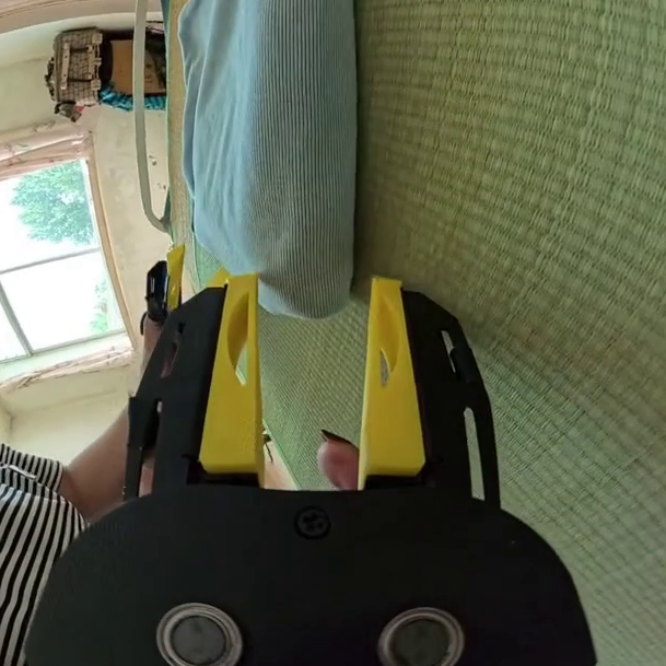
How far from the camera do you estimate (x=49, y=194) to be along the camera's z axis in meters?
1.839

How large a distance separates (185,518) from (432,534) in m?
0.044

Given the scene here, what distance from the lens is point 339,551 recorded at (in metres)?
0.046

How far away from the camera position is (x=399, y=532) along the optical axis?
49mm

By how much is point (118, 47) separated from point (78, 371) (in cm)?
337.5

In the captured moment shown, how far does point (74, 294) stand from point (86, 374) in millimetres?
1041

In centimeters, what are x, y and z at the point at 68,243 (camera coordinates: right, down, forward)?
(-266.0, -79.9, 226.4)

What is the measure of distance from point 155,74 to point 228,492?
2364 millimetres

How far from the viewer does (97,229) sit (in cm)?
221.3

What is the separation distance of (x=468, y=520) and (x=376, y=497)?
1.9 cm

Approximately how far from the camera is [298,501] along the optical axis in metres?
0.053

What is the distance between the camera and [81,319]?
285.0 centimetres

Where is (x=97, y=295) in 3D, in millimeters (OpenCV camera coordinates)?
(-2638, -329, 2802)

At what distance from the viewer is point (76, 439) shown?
9.089 ft

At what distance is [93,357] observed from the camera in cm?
300.1

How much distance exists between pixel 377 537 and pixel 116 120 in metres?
2.983

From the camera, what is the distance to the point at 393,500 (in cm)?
5.4

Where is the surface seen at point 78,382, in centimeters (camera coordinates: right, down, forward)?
(-313.1, 73.7, 300.2)
